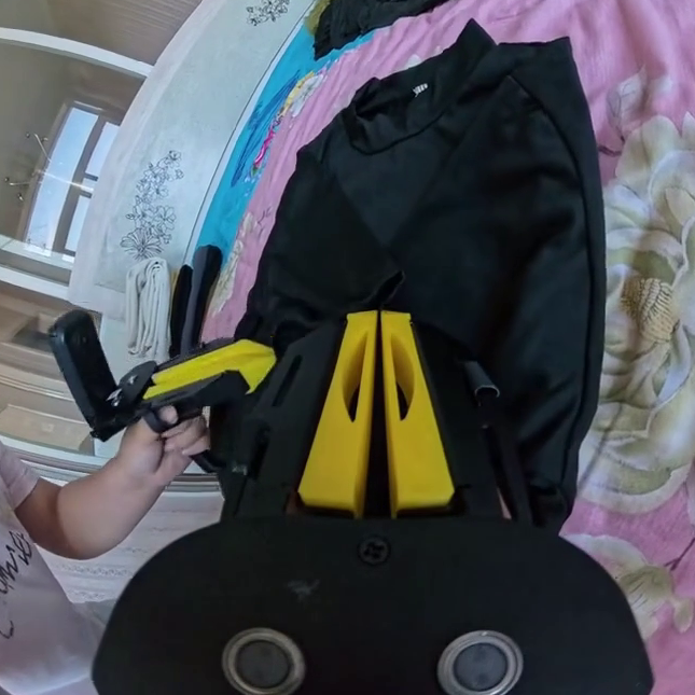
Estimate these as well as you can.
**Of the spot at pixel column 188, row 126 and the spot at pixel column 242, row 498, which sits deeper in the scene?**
Given the spot at pixel column 188, row 126 and the spot at pixel column 242, row 498, the farther one from the lens is the spot at pixel column 188, row 126.

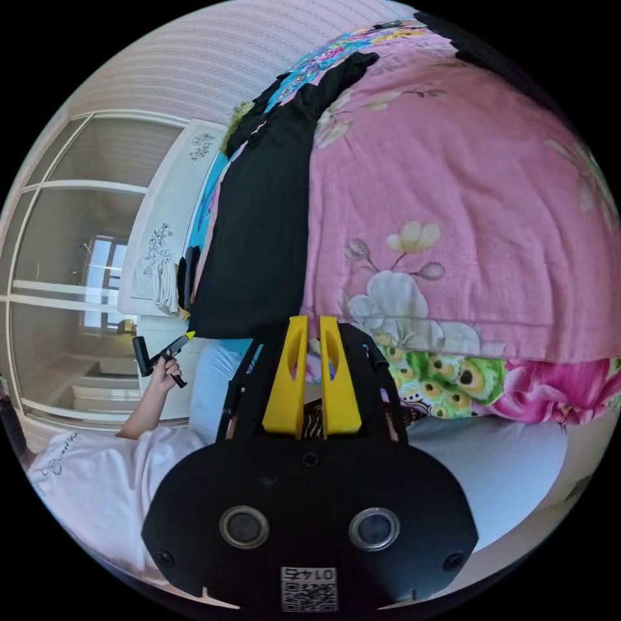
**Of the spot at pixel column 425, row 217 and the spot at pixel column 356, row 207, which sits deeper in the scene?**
Given the spot at pixel column 425, row 217 and the spot at pixel column 356, row 207, the farther one from the lens is the spot at pixel column 356, row 207.

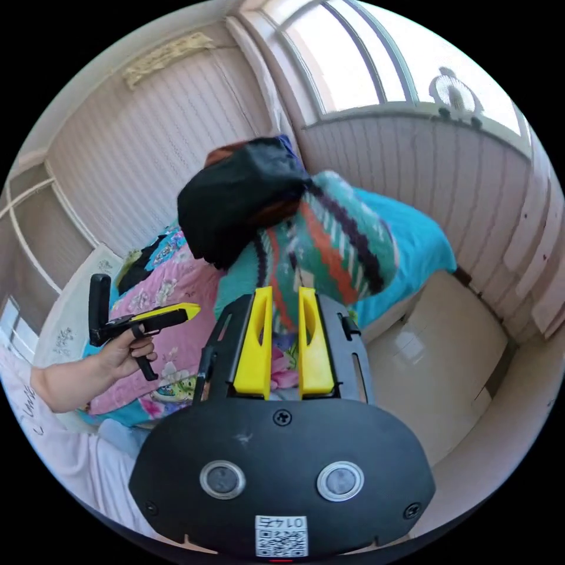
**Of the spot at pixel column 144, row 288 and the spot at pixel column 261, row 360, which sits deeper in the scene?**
Given the spot at pixel column 144, row 288 and the spot at pixel column 261, row 360, the farther one from the lens is the spot at pixel column 144, row 288.

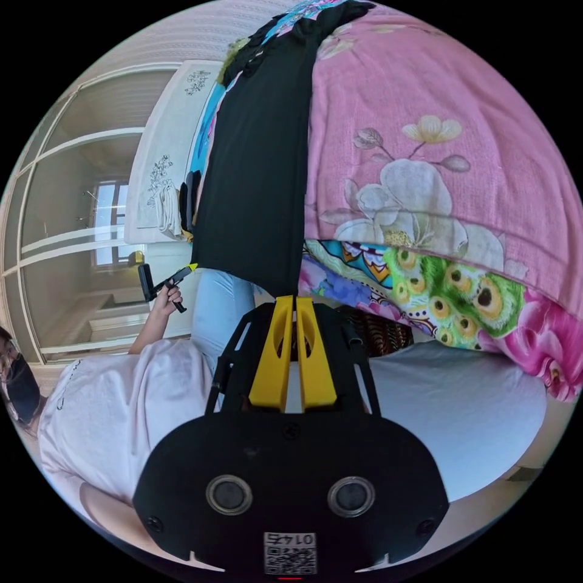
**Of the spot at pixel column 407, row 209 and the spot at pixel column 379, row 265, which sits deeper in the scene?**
Given the spot at pixel column 407, row 209 and the spot at pixel column 379, row 265, the farther one from the lens is the spot at pixel column 379, row 265.

